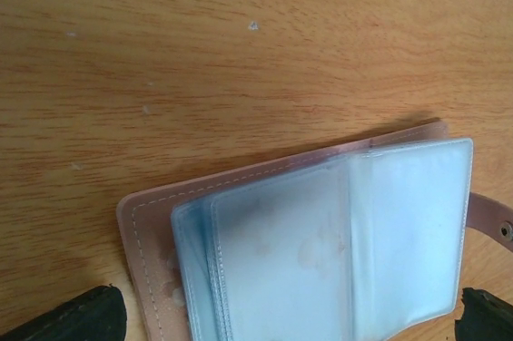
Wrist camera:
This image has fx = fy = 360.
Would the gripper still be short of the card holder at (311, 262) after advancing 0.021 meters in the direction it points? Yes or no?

yes

